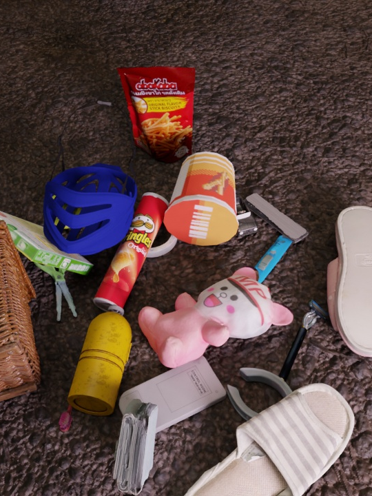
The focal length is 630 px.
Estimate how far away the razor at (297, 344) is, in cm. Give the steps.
Edge pixels: (318, 304), (285, 381)
Real span across the view ≈ 12.8 cm
Span in pixels = √((318 - 285)² + (381 - 304)²) = 84 px
Distance from the camera = focal length · real span / span in pixels = 630 · 12.8 / 84 = 96.0 cm
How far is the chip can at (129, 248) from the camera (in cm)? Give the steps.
Edge pixels: (156, 193), (106, 311)
Real span across the view ≈ 21.5 cm
Span in pixels = √((156 - 106)² + (311 - 193)²) = 128 px
Distance from the camera = focal length · real span / span in pixels = 630 · 21.5 / 128 = 105.8 cm
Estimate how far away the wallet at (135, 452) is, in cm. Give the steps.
Edge pixels: (141, 401), (129, 494)
Real span across the view ≈ 12.3 cm
Span in pixels = √((141 - 129)² + (494 - 401)²) = 94 px
Distance from the camera = focal length · real span / span in pixels = 630 · 12.3 / 94 = 82.4 cm
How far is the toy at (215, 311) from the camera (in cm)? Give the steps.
Edge pixels: (147, 340), (270, 294)
Real span across the view ≈ 20.1 cm
Span in pixels = √((270 - 147)² + (340 - 294)²) = 131 px
Distance from the camera = focal length · real span / span in pixels = 630 · 20.1 / 131 = 96.7 cm
